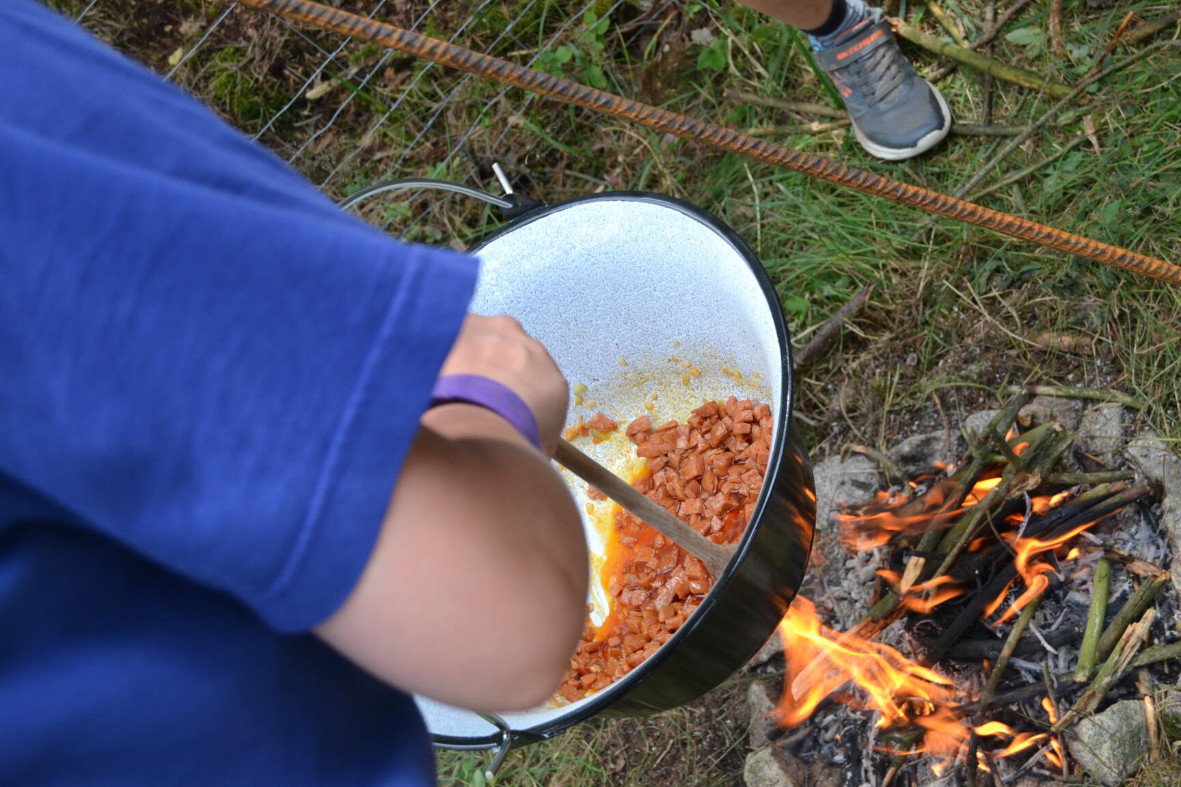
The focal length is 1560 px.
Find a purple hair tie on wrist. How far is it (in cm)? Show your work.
Location: (488, 402)
Endpoints: (438, 379), (540, 430)
Apparent size = √((540 − 438)² + (430 − 379)²) = 114 px
Real size ≈ 5.3 cm
Distance from the camera = focal length × real size ÷ apparent size = 1560 × 5.3 ÷ 114 = 72.5 cm
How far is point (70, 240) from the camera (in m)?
0.649
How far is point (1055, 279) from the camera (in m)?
1.319
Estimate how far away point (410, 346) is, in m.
0.669
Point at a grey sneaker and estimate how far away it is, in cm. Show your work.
Location: (885, 92)
Endpoints: (845, 33), (924, 151)
Apparent size = √((924 − 845)² + (151 − 33)²) = 142 px
Real size ≈ 13.1 cm
Distance from the camera = focal length × real size ÷ apparent size = 1560 × 13.1 ÷ 142 = 143.9 cm
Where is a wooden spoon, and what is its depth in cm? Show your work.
Location: (646, 509)
Endpoints: (559, 447), (729, 563)
Apparent size = √((729 − 559)² + (563 − 447)²) = 206 px
Real size ≈ 14.6 cm
Distance from the camera = focal length × real size ÷ apparent size = 1560 × 14.6 ÷ 206 = 110.6 cm
